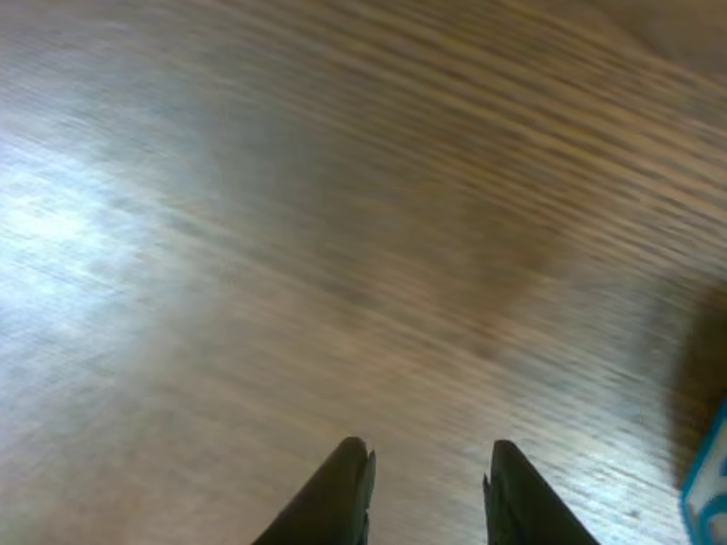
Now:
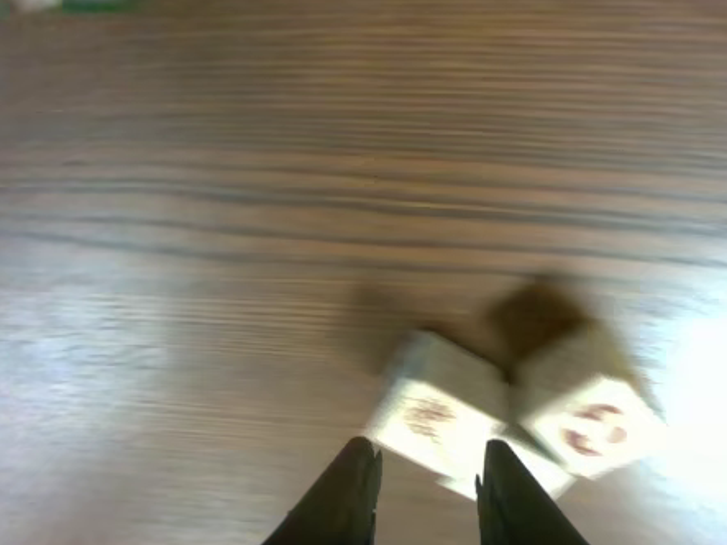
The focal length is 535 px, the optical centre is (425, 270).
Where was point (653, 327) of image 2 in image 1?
out of view
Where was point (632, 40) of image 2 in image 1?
out of view
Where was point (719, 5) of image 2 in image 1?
out of view
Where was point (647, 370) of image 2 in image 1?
out of view
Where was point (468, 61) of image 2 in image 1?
out of view
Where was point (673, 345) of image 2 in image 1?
out of view
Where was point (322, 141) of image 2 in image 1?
out of view
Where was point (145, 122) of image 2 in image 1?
out of view
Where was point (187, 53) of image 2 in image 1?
out of view
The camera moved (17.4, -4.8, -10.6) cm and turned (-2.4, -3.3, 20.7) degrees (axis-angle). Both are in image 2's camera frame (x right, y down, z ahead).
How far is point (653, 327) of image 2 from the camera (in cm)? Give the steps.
Same point in image 1: out of view, so can't triangulate
Depth: about 17.4 cm
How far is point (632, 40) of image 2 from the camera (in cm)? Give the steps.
Same point in image 1: out of view, so can't triangulate
Depth: about 13.9 cm
